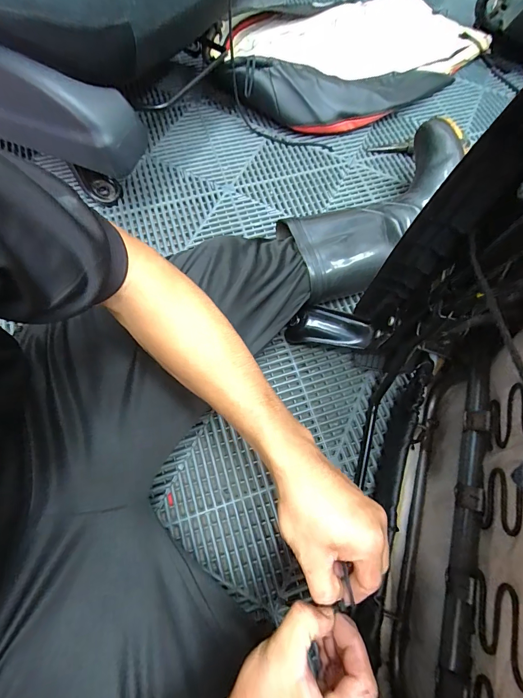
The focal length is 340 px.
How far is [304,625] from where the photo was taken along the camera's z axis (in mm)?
263

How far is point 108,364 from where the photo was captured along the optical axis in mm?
405

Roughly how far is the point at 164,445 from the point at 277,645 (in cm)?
22.4

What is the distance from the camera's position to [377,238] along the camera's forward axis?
20.85 inches

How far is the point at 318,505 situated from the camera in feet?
0.90

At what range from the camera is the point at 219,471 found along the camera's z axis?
504 millimetres

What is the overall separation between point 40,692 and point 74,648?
3.5 centimetres

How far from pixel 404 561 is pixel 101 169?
72.1 cm

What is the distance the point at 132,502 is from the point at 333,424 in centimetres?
30.1

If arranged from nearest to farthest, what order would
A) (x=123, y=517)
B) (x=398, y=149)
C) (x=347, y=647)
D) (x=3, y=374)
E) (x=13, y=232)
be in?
(x=13, y=232) < (x=347, y=647) < (x=3, y=374) < (x=123, y=517) < (x=398, y=149)

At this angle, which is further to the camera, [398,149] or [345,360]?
[398,149]

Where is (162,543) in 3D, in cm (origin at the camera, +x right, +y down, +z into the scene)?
(-11.1, 21.8, 38.4)

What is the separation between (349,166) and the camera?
27.84 inches

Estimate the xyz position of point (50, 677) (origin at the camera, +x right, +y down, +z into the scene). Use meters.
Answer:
(-0.190, 0.296, 0.310)

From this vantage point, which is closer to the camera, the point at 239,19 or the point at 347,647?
the point at 347,647

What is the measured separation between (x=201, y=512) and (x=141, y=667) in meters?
0.17

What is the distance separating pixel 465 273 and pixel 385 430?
0.30m

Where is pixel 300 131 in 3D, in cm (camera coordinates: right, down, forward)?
(8.5, -47.3, 71.3)

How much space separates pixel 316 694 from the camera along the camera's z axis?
240mm

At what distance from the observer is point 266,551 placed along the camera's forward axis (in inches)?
18.51

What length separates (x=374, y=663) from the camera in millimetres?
379

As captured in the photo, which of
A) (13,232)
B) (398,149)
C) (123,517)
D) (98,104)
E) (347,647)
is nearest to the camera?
(13,232)

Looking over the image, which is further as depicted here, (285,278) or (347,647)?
(285,278)
